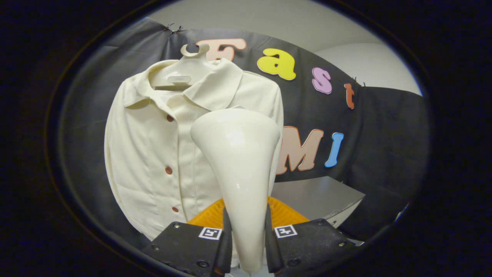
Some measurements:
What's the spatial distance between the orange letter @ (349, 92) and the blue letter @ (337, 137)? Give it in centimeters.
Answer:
51.5
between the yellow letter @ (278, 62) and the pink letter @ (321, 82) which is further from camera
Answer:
pink letter
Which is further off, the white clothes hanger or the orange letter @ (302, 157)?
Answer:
orange letter
